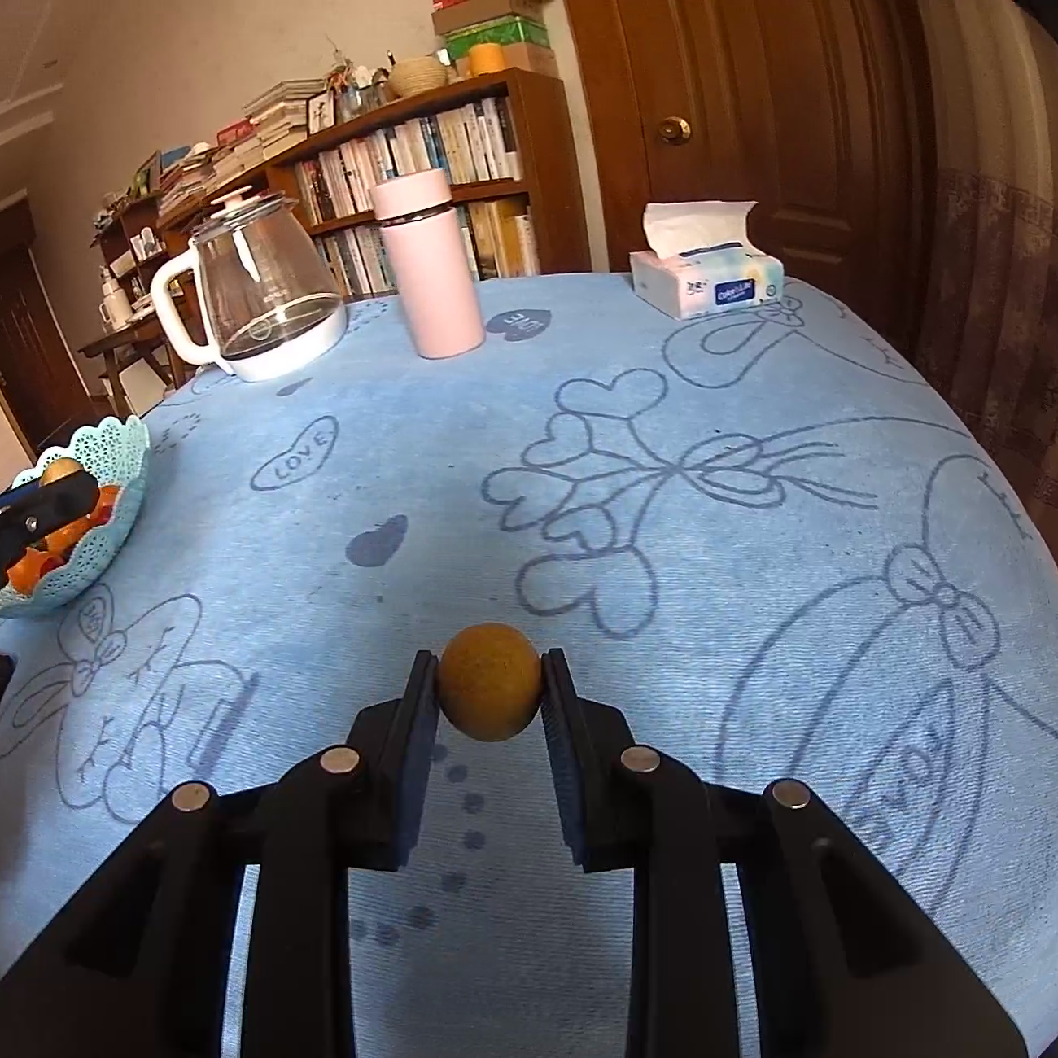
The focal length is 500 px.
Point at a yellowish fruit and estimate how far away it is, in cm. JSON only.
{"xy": [487, 677], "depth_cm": 10.7}
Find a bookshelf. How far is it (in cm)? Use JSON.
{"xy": [541, 123], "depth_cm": 80.4}
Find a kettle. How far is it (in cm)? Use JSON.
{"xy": [270, 299], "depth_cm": 42.6}
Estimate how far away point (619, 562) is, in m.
0.215
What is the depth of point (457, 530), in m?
0.250
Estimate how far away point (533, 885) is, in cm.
12.6
